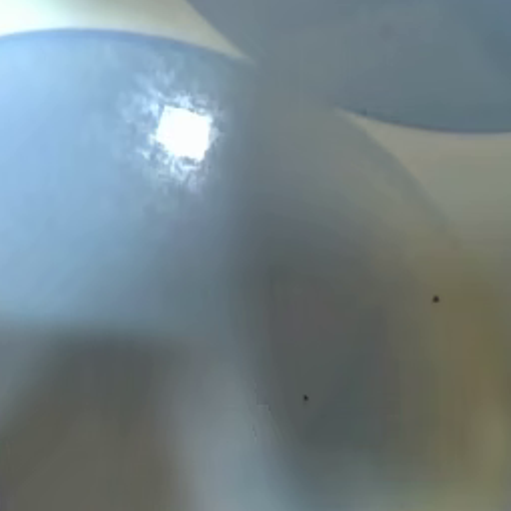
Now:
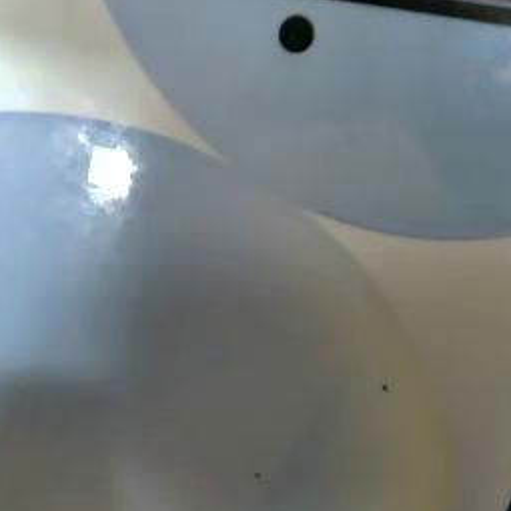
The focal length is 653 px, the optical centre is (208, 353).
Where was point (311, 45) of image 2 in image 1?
out of view
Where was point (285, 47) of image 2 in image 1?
out of view
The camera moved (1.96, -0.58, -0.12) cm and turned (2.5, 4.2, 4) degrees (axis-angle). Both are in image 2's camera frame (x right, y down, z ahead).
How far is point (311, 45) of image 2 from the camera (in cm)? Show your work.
In image 1: out of view, so can't triangulate
Depth by eye ≈ 6.1 cm
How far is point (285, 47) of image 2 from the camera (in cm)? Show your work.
In image 1: out of view, so can't triangulate
Depth by eye ≈ 6.1 cm
